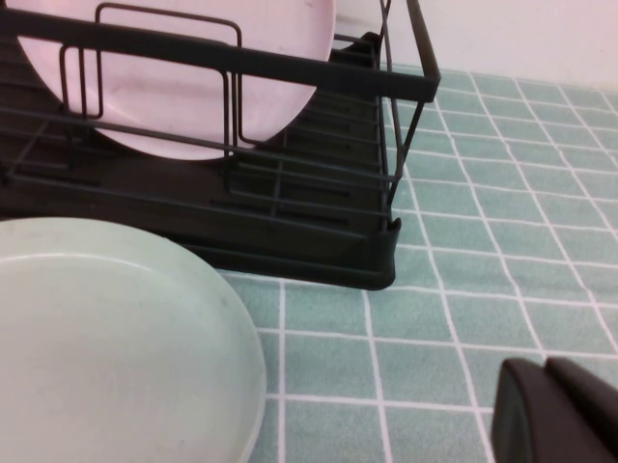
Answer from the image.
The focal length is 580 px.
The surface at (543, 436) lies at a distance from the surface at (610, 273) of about 36cm.
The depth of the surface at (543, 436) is 8cm.
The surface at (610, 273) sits 40cm from the camera.
